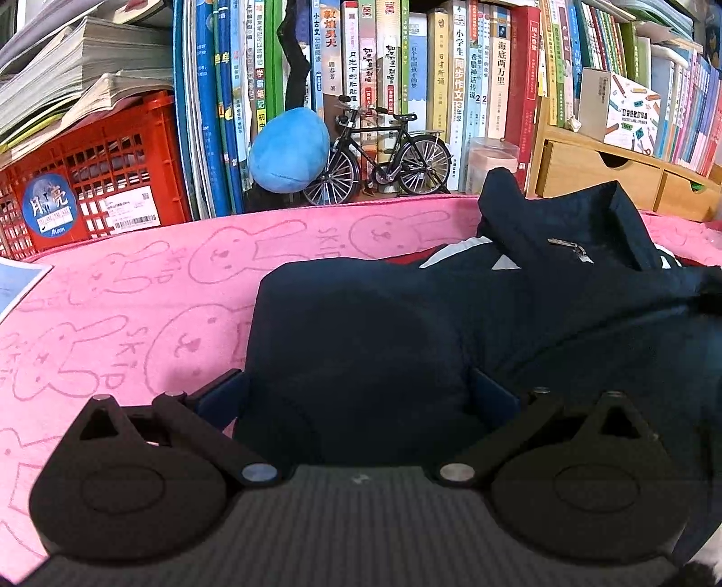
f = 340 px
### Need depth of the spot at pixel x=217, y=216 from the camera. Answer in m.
0.295

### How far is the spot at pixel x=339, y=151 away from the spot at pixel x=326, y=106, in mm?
45

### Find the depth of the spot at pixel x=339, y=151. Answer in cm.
29.4

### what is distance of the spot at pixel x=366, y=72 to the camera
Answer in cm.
26.7

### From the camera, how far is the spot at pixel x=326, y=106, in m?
0.276

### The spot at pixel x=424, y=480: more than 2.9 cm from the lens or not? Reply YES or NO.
YES.

